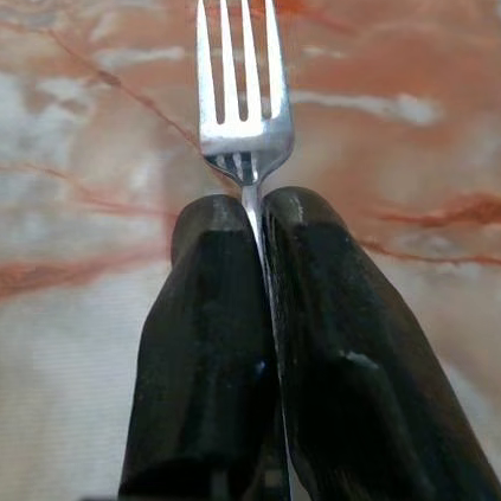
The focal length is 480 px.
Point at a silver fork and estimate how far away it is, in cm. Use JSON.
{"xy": [246, 148], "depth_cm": 11.8}
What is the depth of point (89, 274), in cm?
14.5
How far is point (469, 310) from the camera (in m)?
0.137
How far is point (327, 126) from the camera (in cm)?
18.0
